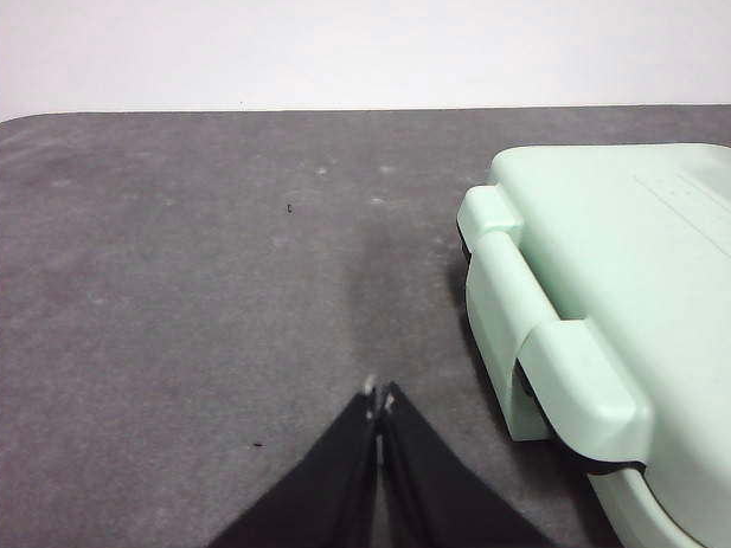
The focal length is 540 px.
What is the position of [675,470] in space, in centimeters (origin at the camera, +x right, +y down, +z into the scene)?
(9.1, 5.8, 15.7)

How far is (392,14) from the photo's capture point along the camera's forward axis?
0.629 meters

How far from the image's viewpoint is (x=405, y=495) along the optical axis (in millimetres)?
85

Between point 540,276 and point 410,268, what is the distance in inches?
5.47

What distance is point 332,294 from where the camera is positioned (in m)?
0.351

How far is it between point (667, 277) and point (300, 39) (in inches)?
21.38

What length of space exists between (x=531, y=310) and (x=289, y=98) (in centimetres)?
53.4

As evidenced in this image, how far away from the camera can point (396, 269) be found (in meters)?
0.376

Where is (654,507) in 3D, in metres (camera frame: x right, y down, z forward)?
(0.089, 0.072, 0.165)

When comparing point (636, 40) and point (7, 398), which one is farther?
point (636, 40)

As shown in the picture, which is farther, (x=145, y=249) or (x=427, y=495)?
(x=145, y=249)

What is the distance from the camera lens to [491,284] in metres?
0.252

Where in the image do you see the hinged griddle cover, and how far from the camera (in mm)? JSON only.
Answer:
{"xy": [632, 296], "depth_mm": 203}

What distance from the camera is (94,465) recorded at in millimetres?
243

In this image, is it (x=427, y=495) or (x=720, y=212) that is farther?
(x=720, y=212)

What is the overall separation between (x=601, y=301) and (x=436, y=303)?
14.5 centimetres

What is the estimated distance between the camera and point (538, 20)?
644 millimetres

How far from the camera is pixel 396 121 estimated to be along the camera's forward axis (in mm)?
650
